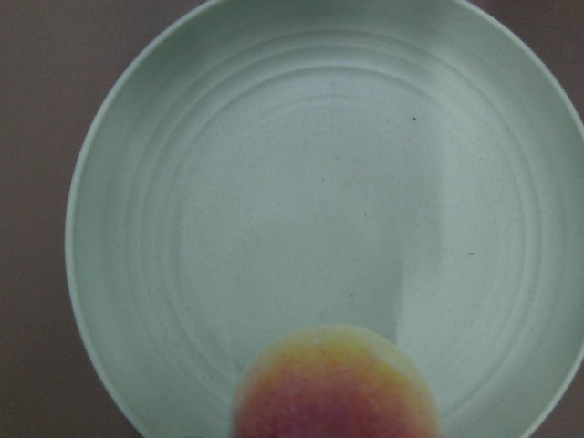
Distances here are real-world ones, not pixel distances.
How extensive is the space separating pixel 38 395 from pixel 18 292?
0.162 ft

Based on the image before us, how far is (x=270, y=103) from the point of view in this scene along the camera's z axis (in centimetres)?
19.6

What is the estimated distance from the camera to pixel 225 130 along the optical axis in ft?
0.637

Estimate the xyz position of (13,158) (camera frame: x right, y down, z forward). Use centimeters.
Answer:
(-12.9, -2.7, 19.4)

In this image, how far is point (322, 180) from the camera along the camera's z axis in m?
0.199

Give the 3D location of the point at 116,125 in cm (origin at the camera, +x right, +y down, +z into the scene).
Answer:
(-7.1, -3.7, 17.1)

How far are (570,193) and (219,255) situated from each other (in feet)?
0.531

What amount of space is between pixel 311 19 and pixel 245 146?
6.3 centimetres

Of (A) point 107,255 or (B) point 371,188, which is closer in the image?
(A) point 107,255

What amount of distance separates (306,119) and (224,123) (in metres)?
0.038

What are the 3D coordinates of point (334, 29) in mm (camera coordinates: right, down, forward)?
(19, -86, 192)

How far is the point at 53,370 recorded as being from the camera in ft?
0.646

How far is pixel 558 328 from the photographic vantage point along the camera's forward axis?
0.620ft

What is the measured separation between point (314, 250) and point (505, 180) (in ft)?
0.319

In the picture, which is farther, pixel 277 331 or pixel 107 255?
pixel 277 331

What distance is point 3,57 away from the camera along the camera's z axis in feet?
0.633

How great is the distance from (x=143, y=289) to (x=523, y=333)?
0.574 feet

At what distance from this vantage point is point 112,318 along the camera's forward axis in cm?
17.6

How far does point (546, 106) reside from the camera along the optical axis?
18.5 centimetres

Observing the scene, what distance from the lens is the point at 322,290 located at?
0.199 meters
